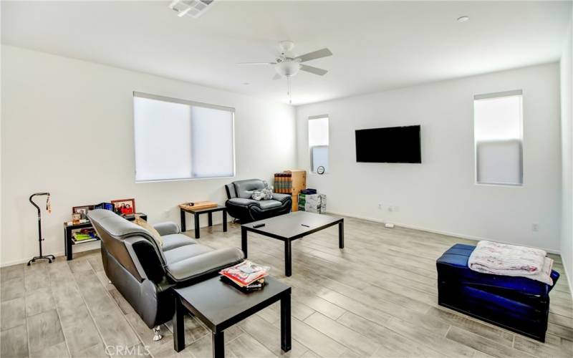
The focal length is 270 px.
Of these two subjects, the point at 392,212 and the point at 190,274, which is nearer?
the point at 190,274

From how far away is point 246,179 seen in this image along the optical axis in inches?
243

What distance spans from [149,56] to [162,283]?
10.4 feet

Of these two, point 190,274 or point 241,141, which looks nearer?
point 190,274

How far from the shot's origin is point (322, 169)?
681 centimetres

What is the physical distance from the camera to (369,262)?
11.7 feet

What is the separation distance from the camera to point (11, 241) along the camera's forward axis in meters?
3.46

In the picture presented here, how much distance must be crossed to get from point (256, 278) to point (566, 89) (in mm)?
4180

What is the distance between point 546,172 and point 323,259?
11.5 feet

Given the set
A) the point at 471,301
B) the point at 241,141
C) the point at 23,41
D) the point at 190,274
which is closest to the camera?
the point at 190,274

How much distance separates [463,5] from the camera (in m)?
2.49

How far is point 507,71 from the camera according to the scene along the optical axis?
4.20 m

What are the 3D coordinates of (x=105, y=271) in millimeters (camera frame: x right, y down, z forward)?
(-1964, 1007, 2936)

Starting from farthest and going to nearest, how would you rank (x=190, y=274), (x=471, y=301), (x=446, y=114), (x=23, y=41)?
(x=446, y=114), (x=23, y=41), (x=471, y=301), (x=190, y=274)

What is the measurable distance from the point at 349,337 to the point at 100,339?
1.90 m

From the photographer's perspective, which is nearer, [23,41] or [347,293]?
[347,293]

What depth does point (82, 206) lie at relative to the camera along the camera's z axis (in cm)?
396

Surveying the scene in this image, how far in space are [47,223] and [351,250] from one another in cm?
428

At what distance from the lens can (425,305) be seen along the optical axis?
2.51 meters

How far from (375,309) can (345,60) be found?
10.5 feet

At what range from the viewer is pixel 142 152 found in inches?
181

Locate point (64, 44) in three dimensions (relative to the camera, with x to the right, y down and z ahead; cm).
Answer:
(-275, -167, 335)

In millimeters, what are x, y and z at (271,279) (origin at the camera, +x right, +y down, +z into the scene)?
(-110, 756, 2031)
